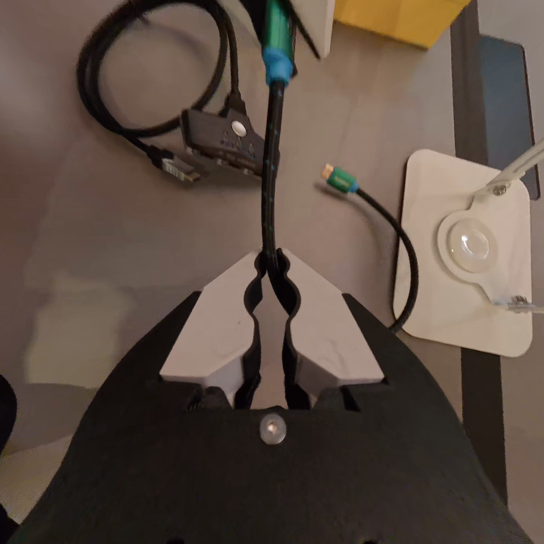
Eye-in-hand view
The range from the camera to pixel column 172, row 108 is 25.3 centimeters.
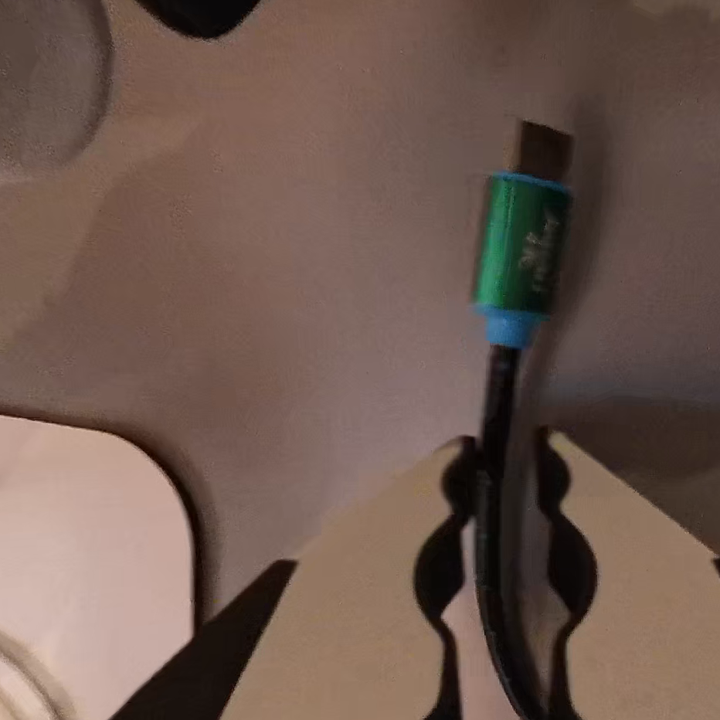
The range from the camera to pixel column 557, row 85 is 15.0 centimeters.
